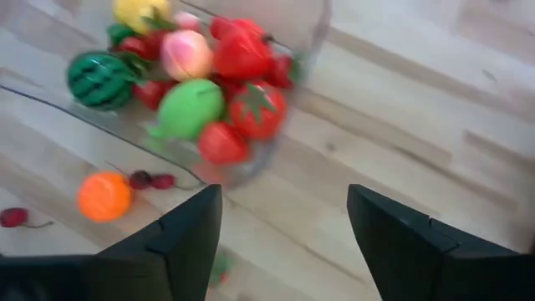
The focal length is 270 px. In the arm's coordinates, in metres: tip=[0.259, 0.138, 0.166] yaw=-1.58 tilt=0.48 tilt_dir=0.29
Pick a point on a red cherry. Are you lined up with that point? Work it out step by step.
Red cherry: pixel (164, 181)
Going straight down, the gripper lands at: (303, 183)
Offset right in the picture ≈ -0.144 m
Offset up in the picture ≈ 0.003 m
Picture right, in the arm's axes = (cos(yaw), sin(yaw)) = (cos(-1.58), sin(-1.58)) = (-0.009, -1.000)
Picture up, in the arm's axes = (-sin(yaw), cos(yaw)) = (1.000, -0.009)
Move = offset right * picture right + offset up * picture up = -0.144 * (-0.009, -1.000) + 0.003 * (1.000, -0.009) = (0.004, 0.144) m
Target = tip + move = (0.259, 0.138) + (0.004, 0.144) = (0.263, 0.282) m
Distance to move = sqrt(0.004^2 + 0.144^2) = 0.144 m
Lined up (within 0.02 m)? 0.144 >= 0.02, so no
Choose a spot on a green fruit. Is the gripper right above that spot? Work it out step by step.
Green fruit: pixel (192, 104)
Going straight down, the gripper lands at: (303, 183)
Offset right in the picture ≈ -0.102 m
Offset up in the picture ≈ 0.075 m
Picture right, in the arm's axes = (cos(yaw), sin(yaw)) = (cos(-1.58), sin(-1.58)) = (-0.009, -1.000)
Picture up, in the arm's axes = (-sin(yaw), cos(yaw)) = (1.000, -0.009)
Move = offset right * picture right + offset up * picture up = -0.102 * (-0.009, -1.000) + 0.075 * (1.000, -0.009) = (0.076, 0.101) m
Target = tip + move = (0.259, 0.138) + (0.076, 0.101) = (0.335, 0.239) m
Distance to move = sqrt(0.076^2 + 0.101^2) = 0.126 m
Lined up (within 0.02 m)? 0.126 >= 0.02, so no
